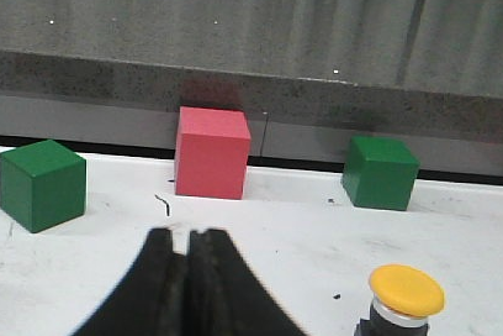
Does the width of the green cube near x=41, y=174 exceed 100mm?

no

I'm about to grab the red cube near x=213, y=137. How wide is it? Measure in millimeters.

approx. 60mm

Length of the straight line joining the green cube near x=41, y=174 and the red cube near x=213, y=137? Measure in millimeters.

approx. 145mm

